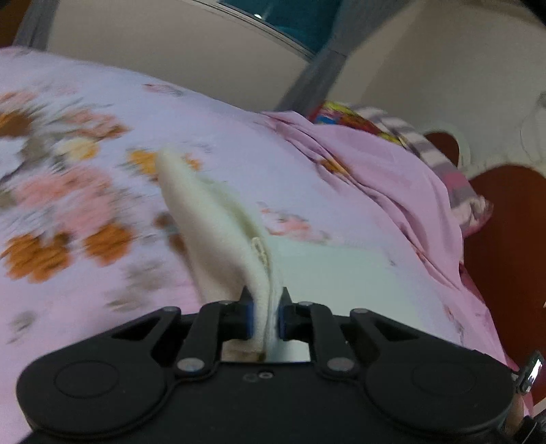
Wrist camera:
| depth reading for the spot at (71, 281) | 5.2 in. |
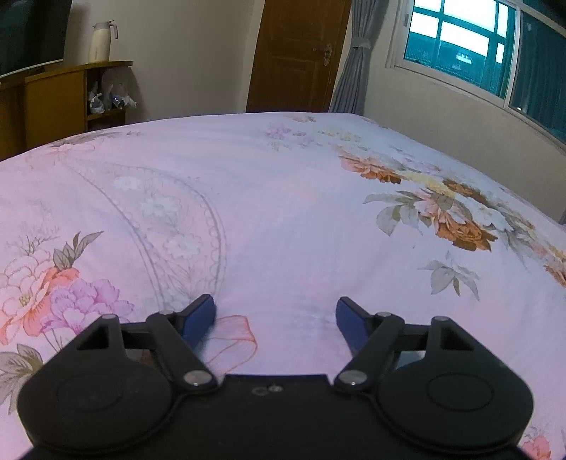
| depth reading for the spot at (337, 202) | 9.3 in. |
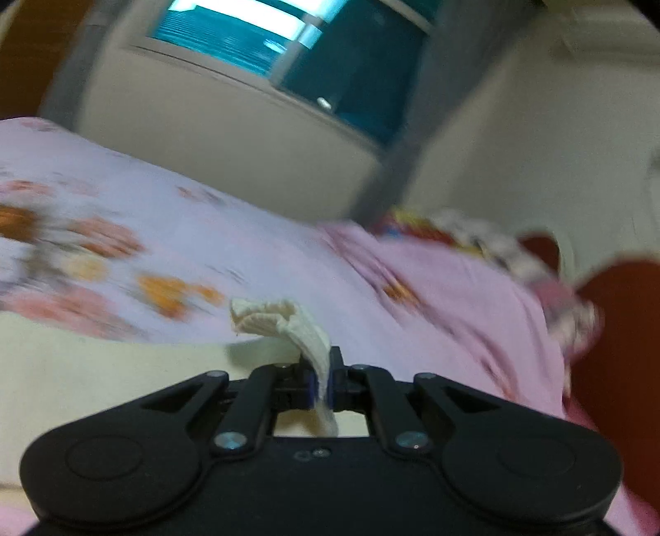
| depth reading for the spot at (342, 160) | 61.0 in. |
